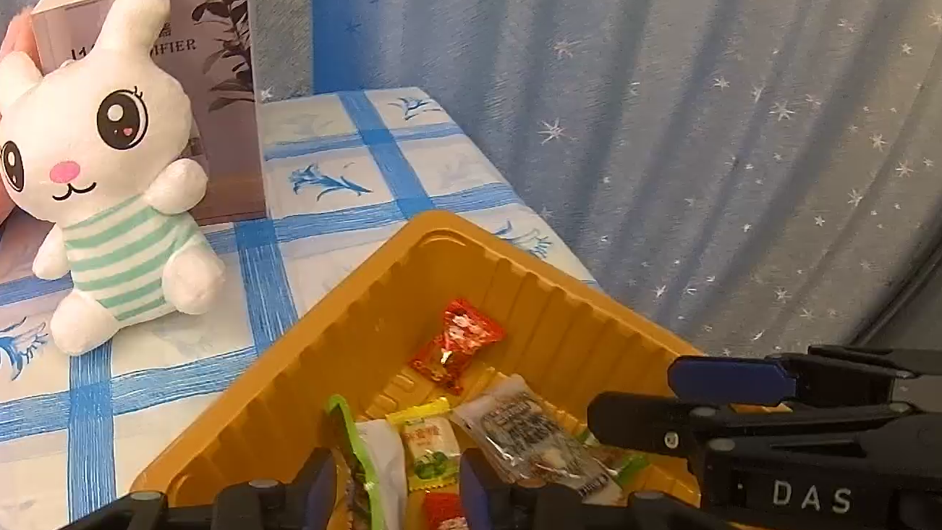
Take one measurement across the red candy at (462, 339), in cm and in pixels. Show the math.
True size ≈ 4.5 cm
Endpoints: (433, 382), (481, 313)
Size in pixels = sqrt((481 - 433)^2 + (382 - 313)^2) = 84 px
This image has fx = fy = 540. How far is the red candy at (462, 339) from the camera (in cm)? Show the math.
Depth = focal length * true size / size in pixels = 540 * 4.5 / 84 = 28.9 cm
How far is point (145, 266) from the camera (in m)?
0.267
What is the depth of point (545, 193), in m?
0.660
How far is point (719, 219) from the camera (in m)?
0.729
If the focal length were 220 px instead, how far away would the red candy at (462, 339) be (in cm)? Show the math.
Depth = focal length * true size / size in pixels = 220 * 4.5 / 84 = 11.8 cm
